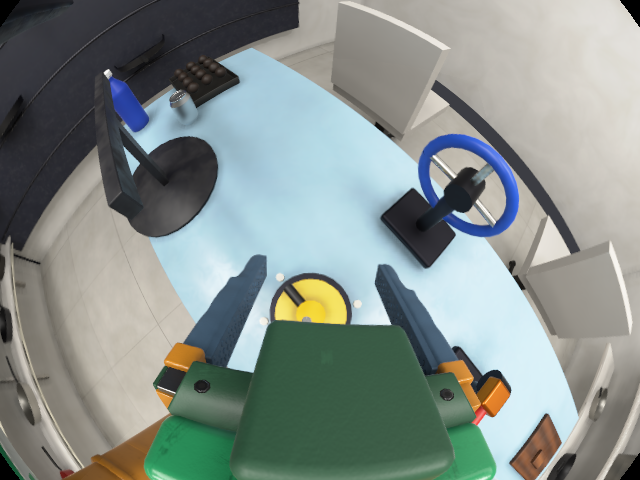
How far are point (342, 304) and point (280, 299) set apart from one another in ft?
0.257

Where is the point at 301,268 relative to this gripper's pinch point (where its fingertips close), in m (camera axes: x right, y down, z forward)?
(-0.033, 0.027, 0.228)

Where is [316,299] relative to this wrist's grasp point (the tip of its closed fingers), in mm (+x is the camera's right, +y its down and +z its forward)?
(-6, 53, 117)

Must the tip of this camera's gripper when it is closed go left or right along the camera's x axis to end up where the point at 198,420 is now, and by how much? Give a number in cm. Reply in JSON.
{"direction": "left", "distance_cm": 3.0}

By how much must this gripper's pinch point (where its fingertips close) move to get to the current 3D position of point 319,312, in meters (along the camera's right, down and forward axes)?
(-0.002, 0.066, 0.104)

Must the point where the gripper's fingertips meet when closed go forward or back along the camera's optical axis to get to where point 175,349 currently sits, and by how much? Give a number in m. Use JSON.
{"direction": "back", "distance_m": 0.103}

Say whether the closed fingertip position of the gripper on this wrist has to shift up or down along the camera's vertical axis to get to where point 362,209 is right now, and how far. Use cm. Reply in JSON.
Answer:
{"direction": "up", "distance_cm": 8.0}

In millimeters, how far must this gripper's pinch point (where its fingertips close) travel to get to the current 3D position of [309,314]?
124

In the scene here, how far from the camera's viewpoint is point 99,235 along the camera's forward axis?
45.89 inches

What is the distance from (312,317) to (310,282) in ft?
0.148

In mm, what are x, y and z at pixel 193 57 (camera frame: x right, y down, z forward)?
(-882, -1272, 1085)

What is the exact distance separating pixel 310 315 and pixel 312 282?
1.68 inches

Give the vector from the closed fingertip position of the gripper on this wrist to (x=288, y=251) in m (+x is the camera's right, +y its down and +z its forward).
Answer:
(-0.057, -0.002, 0.235)

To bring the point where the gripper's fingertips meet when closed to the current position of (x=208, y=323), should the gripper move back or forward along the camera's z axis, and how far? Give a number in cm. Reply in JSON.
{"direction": "back", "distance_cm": 8.2}

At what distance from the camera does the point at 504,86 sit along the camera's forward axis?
1218 millimetres

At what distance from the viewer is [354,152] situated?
0.469 meters

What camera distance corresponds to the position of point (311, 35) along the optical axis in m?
1.646

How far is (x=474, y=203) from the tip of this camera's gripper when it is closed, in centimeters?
22.0

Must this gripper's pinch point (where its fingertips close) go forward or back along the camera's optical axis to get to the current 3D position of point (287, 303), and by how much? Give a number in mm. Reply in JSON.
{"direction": "forward", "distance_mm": 114}

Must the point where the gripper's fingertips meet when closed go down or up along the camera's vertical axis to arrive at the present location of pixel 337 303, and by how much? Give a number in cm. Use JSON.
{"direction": "down", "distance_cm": 5.8}
